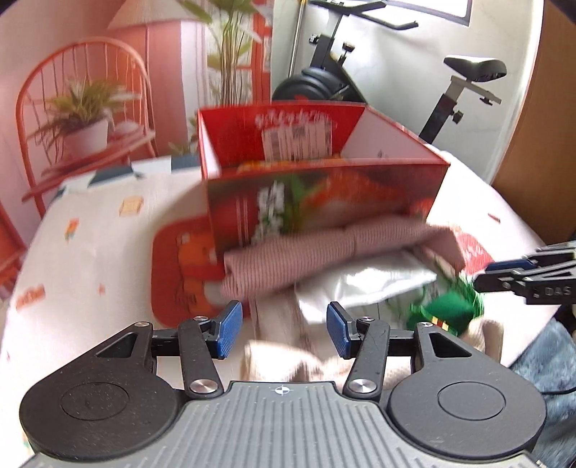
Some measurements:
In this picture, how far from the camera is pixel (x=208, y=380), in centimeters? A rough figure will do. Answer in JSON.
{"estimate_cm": 6}

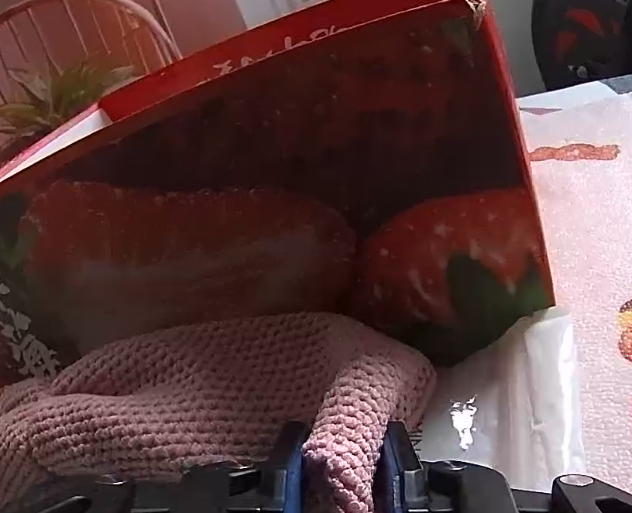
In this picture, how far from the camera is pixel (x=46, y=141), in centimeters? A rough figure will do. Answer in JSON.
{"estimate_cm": 38}

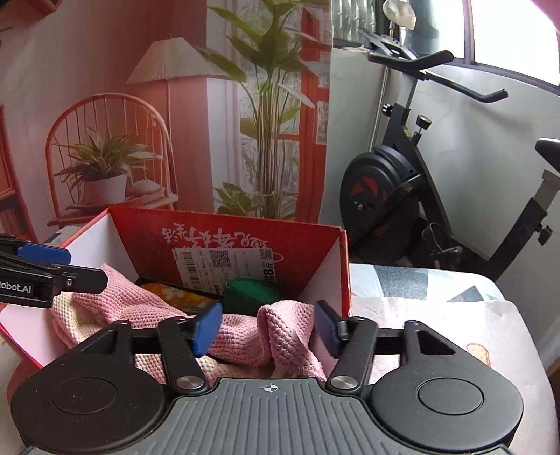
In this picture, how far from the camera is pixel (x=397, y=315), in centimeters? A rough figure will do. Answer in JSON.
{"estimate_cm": 32}

